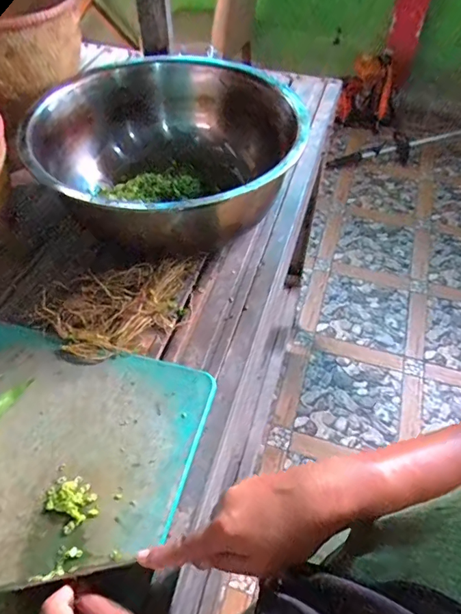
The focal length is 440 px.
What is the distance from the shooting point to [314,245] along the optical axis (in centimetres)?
204.0

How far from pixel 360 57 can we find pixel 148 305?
246.5 cm

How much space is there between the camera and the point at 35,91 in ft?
2.132

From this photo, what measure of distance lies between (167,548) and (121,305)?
0.302m

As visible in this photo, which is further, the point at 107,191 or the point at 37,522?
the point at 107,191

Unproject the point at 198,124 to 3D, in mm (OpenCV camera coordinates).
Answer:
(-52, -295, 702)

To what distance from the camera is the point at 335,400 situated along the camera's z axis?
59.97 inches

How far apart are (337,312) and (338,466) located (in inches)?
58.48

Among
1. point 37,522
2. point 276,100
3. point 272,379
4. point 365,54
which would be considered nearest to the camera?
point 37,522

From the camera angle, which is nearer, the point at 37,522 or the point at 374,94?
the point at 37,522

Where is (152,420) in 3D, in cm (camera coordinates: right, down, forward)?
(-8.4, 12.2, 46.6)

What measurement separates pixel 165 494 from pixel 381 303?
1.580m

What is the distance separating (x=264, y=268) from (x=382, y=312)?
4.315ft

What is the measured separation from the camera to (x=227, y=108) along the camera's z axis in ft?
2.289

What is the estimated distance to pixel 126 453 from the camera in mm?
445

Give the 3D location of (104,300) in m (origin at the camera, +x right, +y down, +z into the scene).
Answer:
(-0.163, -0.008, 0.565)

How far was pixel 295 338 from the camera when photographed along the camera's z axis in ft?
5.466

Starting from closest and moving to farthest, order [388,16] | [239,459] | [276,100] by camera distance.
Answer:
1. [276,100]
2. [239,459]
3. [388,16]

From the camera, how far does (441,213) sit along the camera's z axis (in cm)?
229.8

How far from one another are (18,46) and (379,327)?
1.528 metres

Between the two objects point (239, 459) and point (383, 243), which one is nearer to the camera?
point (239, 459)

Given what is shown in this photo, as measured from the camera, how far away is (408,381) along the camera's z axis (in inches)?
63.09

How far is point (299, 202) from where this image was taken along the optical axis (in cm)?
72.5
